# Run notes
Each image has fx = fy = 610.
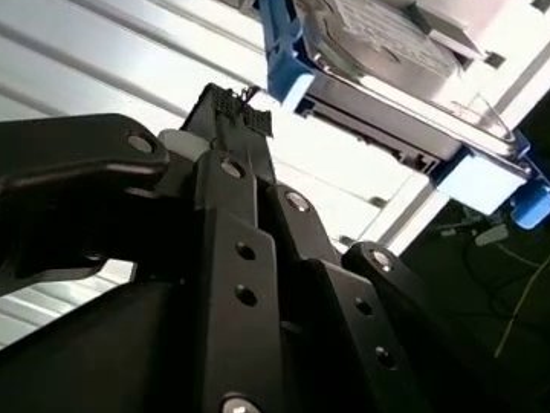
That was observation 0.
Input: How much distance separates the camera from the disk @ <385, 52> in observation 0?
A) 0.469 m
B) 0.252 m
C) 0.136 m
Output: B
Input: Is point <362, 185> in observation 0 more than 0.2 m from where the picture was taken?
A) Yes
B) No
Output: A
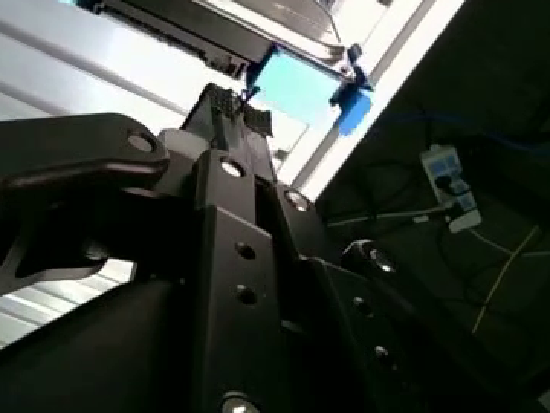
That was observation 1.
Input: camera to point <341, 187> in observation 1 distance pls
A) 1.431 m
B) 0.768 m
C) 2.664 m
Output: A
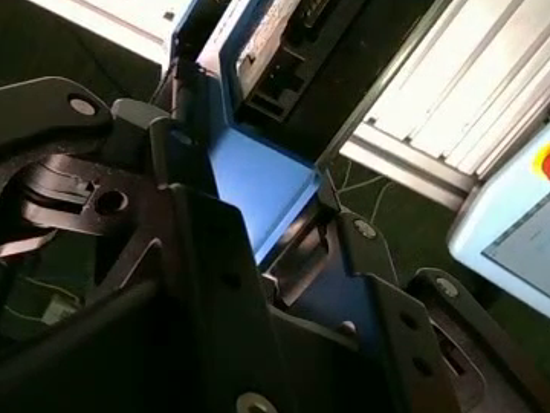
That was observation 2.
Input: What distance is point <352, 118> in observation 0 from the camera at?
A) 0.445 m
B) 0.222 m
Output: B
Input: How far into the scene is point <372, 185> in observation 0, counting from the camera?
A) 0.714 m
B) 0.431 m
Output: B
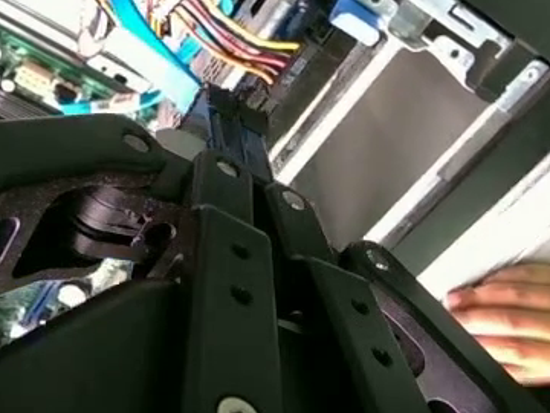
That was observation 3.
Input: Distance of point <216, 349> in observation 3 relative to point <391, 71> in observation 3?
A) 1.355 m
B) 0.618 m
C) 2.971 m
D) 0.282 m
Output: D
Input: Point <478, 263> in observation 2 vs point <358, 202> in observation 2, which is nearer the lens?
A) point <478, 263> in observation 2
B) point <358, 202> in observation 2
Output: A
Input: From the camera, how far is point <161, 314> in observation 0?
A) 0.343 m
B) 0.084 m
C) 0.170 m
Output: B
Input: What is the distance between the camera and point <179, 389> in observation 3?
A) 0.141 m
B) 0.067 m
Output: B
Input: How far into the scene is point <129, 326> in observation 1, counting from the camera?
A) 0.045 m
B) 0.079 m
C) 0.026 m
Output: B
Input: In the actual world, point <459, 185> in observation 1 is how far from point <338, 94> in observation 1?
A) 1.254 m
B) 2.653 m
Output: A
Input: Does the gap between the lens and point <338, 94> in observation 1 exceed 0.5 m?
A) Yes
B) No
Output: B
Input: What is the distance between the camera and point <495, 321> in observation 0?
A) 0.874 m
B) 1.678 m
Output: B
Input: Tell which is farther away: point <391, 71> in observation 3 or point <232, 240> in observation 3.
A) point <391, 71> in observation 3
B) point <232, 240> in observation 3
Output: A
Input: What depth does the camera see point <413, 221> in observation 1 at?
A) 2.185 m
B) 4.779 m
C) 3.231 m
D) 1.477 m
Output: D
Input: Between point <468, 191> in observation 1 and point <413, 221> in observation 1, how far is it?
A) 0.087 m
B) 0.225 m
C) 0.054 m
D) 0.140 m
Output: D
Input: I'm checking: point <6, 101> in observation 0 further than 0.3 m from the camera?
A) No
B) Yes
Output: B
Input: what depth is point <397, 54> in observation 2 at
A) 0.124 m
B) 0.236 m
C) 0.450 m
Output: A
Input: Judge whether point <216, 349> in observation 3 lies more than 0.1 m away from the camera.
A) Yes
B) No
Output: B
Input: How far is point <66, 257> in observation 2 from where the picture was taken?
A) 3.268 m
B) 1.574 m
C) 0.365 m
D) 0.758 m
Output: B
